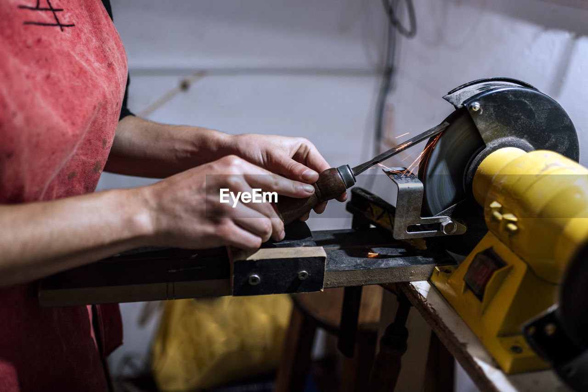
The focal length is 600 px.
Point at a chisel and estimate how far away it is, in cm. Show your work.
Location: (342, 179)
Opposite edges: (278, 214), (446, 121)
Size in the image = sqrt((446 - 278)^2 + (214 - 121)^2) = 192 px
Real size ≈ 20.2 cm
Distance = focal length * real size / size in the image = 600 * 20.2 / 192 = 63.1 cm
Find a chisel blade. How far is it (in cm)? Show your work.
Location: (400, 148)
Opposite edges: (353, 171), (449, 123)
Size in the image = sqrt((449 - 353)^2 + (171 - 123)^2) = 107 px
Real size ≈ 11.5 cm
Distance = focal length * real size / size in the image = 600 * 11.5 / 107 = 64.5 cm
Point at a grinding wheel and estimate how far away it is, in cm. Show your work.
Location: (452, 182)
Opposite edges: (451, 114), (457, 253)
Size in the image = sqrt((457 - 451)^2 + (253 - 114)^2) = 139 px
Real size ≈ 15.1 cm
Distance = focal length * real size / size in the image = 600 * 15.1 / 139 = 65.2 cm
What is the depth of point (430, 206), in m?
0.656
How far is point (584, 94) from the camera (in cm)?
76.0
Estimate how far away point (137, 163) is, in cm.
78.5
